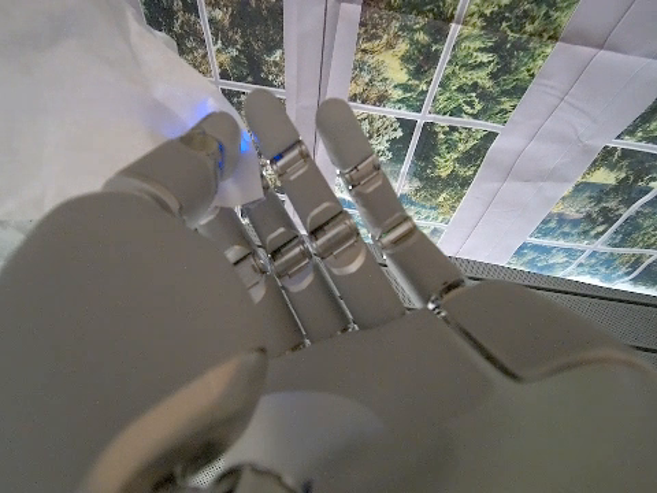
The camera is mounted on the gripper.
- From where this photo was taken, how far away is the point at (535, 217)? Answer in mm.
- 600mm.
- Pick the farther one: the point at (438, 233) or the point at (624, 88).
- The point at (438, 233).
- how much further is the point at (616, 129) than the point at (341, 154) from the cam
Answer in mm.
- 340mm.
